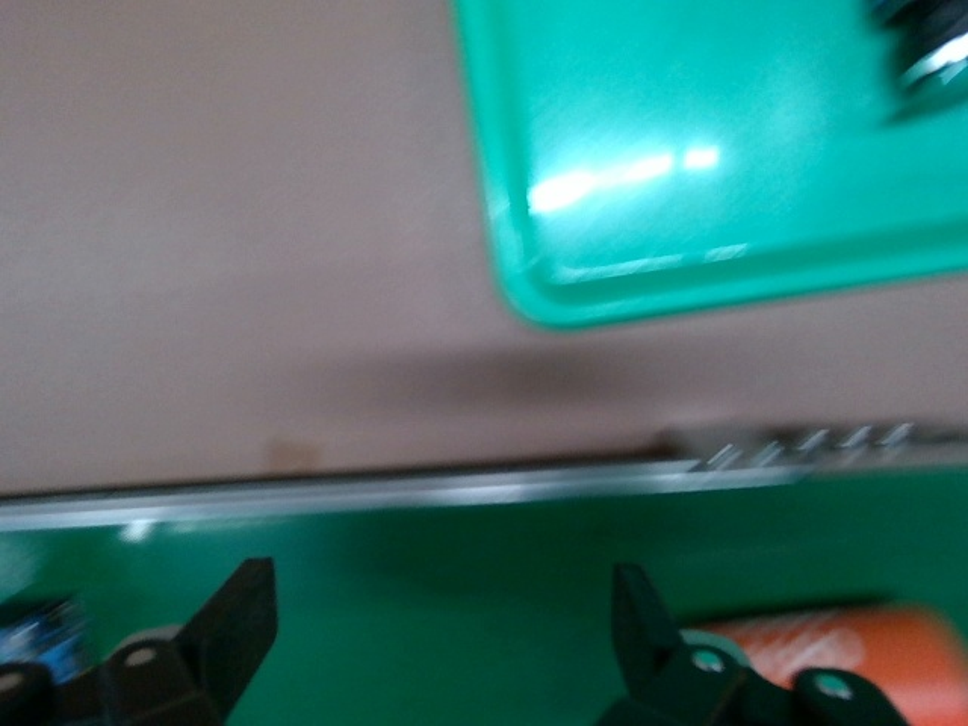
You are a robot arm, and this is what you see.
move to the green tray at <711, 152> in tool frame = Right by 11.0 cm; up by 14.2 cm; forward by 10.7 cm
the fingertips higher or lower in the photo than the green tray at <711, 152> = Lower
